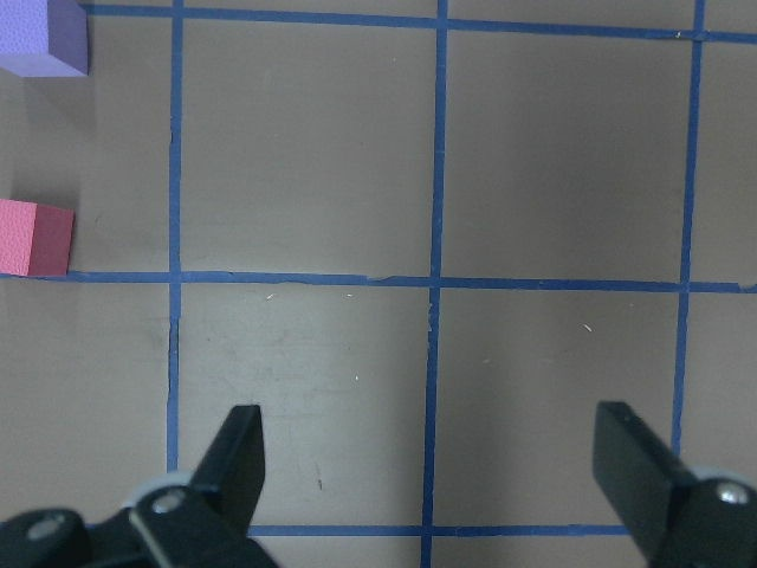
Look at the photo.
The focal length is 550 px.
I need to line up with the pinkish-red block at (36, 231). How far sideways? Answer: For the pinkish-red block at (36, 231): 303 mm left.
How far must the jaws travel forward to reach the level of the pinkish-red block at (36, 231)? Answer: Approx. 291 mm.
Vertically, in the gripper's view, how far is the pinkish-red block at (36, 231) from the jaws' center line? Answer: Shift 19 mm up to line up.
